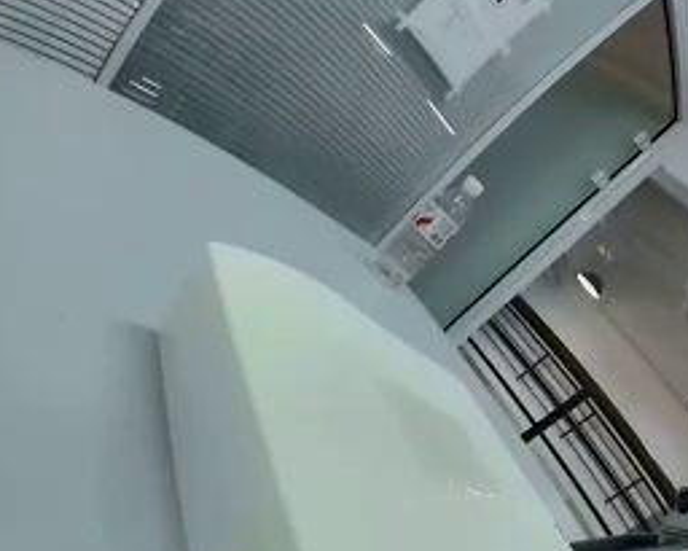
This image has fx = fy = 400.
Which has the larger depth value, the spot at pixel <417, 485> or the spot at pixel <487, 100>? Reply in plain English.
It would be the spot at pixel <487, 100>.
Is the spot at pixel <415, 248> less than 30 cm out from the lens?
nope
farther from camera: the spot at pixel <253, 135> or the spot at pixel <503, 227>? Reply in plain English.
The spot at pixel <503, 227> sits farther back.
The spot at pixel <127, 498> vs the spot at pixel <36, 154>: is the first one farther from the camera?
nope
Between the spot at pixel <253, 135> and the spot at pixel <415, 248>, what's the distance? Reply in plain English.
I get 76.3 cm.
